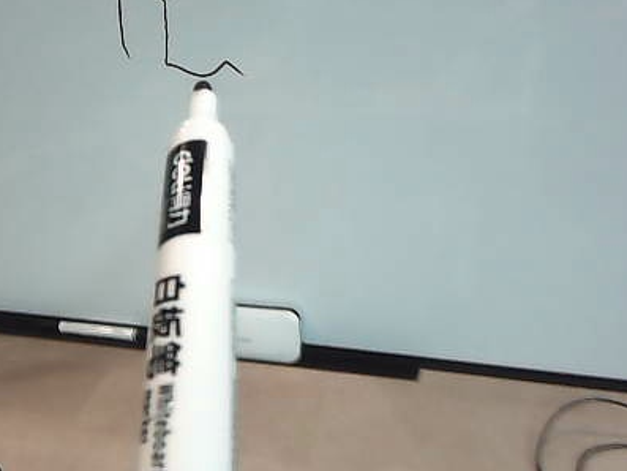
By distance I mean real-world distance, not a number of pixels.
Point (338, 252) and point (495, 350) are 19 centimetres apart.
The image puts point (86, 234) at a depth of 83 centimetres.
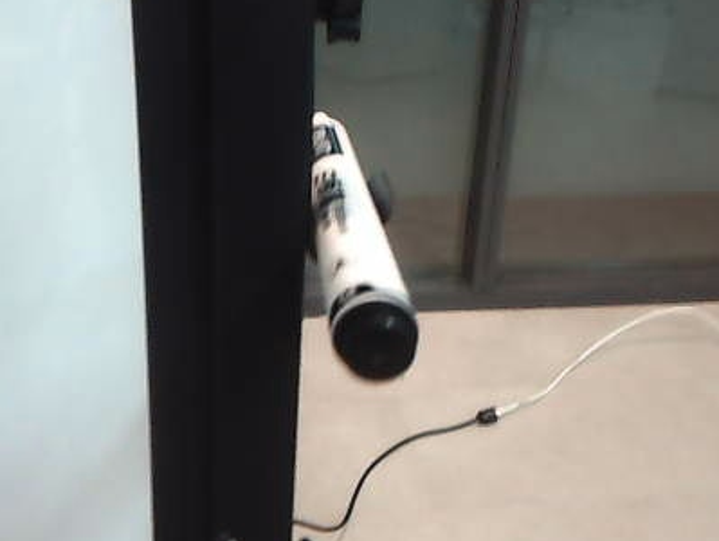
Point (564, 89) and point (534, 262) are 41 centimetres apart.
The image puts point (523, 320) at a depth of 191 centimetres.
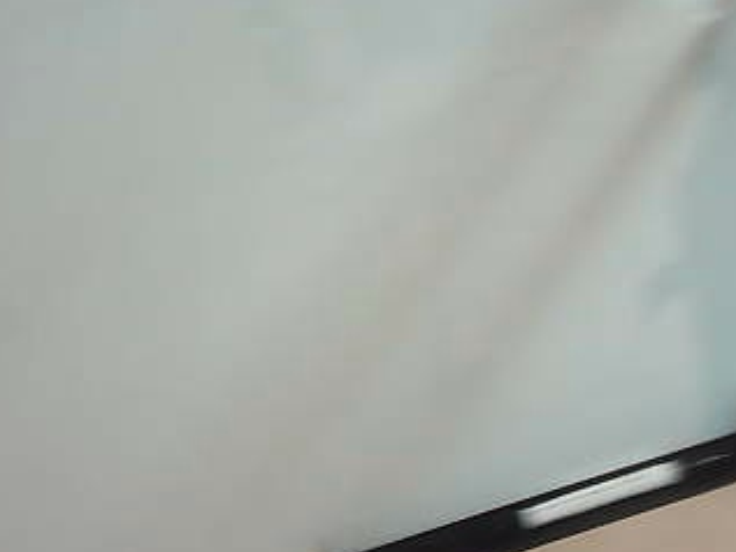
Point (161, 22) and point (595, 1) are 24 centimetres apart.
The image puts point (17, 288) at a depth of 62 centimetres.
